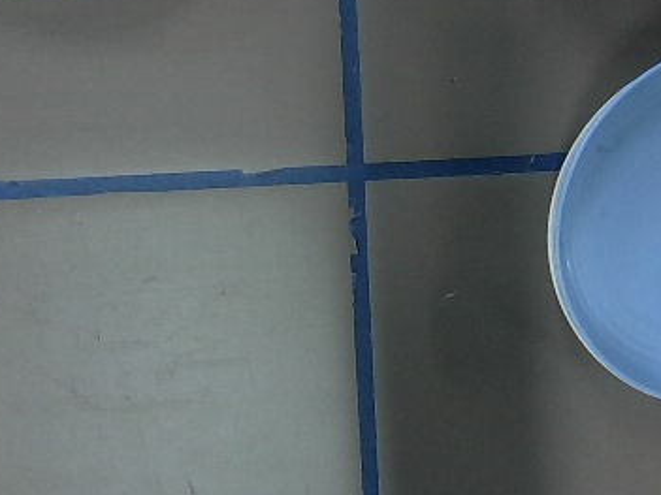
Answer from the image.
Q1. How far off is pixel x=507, y=8 from pixel x=562, y=435? [centimeters] Leave out the unit.
A1. 25.4

Q2. how far away is pixel x=413, y=85 from pixel x=609, y=349
[centimeters] Leave out the unit.
A2. 18.8

Q3. Let me know the depth of pixel x=507, y=8. [centimeters] Leave out the unit.
A3. 49.2

Q4. Could you check if pixel x=562, y=435 is closer to the camera than 30 cm? Answer yes or no.
A4. No.

Q5. Find the distance between pixel x=277, y=121 and the camera. [centimeters] Leave out the unit.
A5. 49.8

Q6. depth from camera for pixel x=435, y=6
[centimeters] Leave out the unit.
A6. 49.1

Q7. How far away does pixel x=413, y=85 sit from the point where this was shot? [centimeters] Leave out the unit.
A7. 49.7

